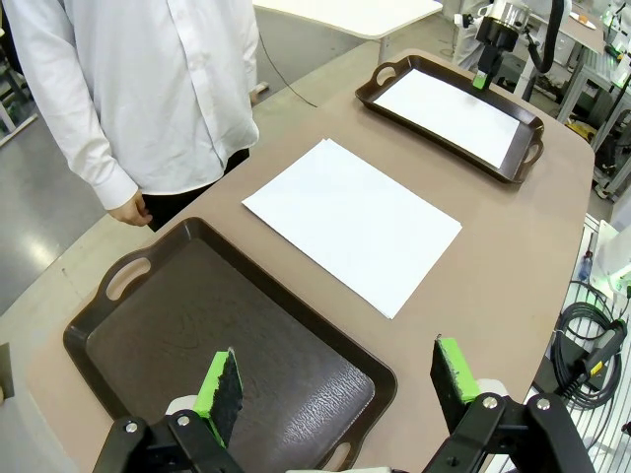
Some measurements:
Q1. From where this photo was taken, how far away is the spot at pixel (177,358)?
A1. 16.8 inches

Q2. How big is the depth gap between the spot at pixel (115,242) and the spot at pixel (127,307)?
A2. 39.4 inches

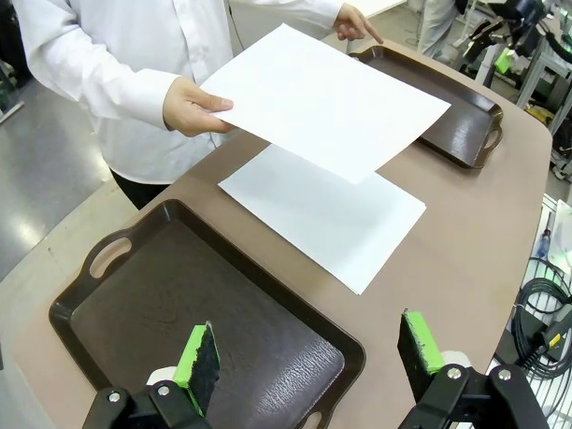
Q3. From where this photo was taken, how far away is the spot at pixel (549,250)?
A3. 26.2 inches

Q4. How big is the depth gap between the spot at pixel (479,149) and the spot at pixel (421,375)?
A4. 21.5 inches

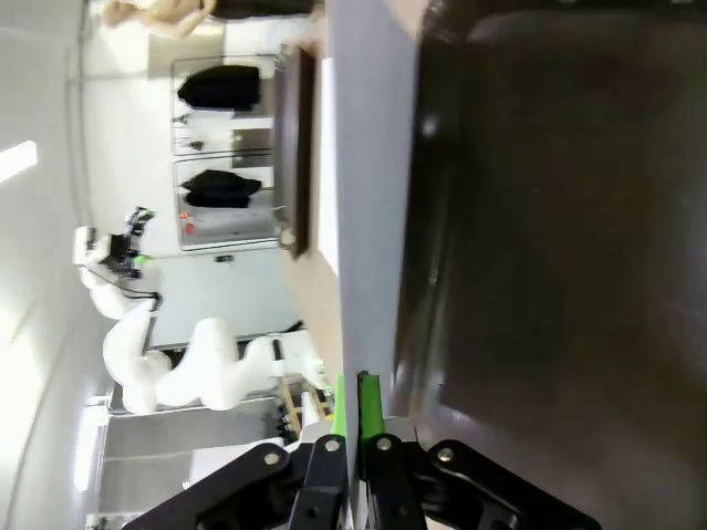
Q5. From where this photo was taken, how far away is the spot at pixel (502,500)?
A5. 3.0 inches

Q6. How big is the depth gap between the spot at pixel (206,104) and the spot at pixel (436,81)?
A6. 134.1 inches

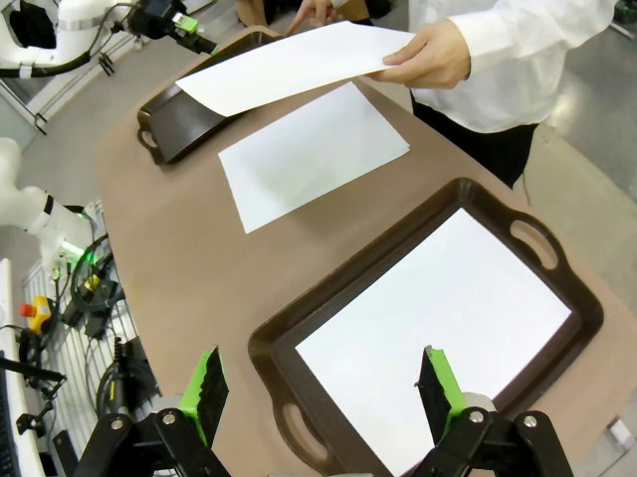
Q7. From where this photo was taken, how far away is the spot at pixel (281,144)?
A7. 24.9 inches

Q8. How big is the depth gap between the spot at pixel (532,84) and the spot at pixel (302,419)?
A8. 3.6 inches

